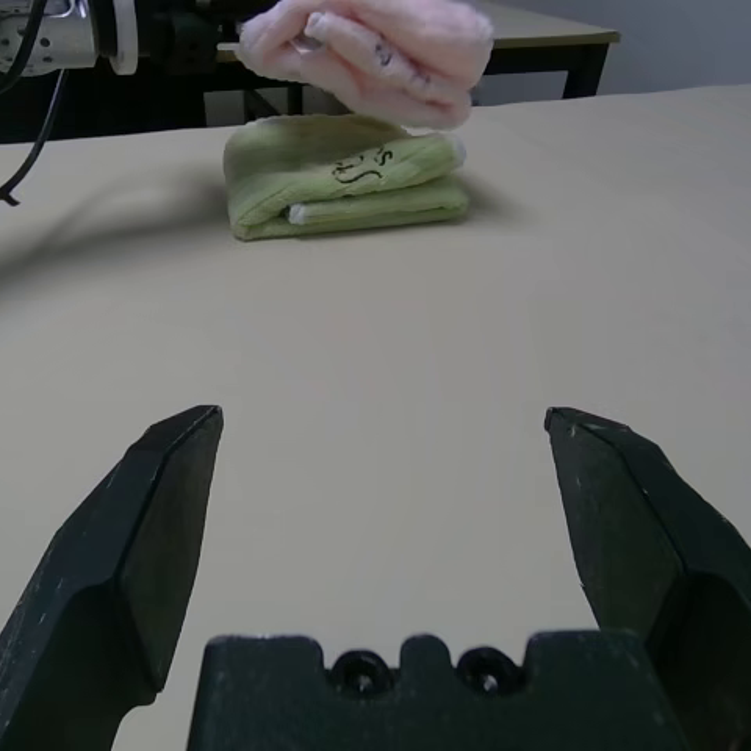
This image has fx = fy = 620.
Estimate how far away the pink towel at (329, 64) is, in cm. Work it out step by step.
Real size ~ 15.3 cm
Opposite edges: (244, 64), (485, 64)
Size in pixels = 485 - 244 = 241 px
Distance from the camera = focal length * real size / size in pixels = 620 * 15.3 / 241 = 39.4 cm
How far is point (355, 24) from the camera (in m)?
0.38
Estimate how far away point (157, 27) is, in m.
0.36
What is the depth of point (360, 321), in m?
0.35
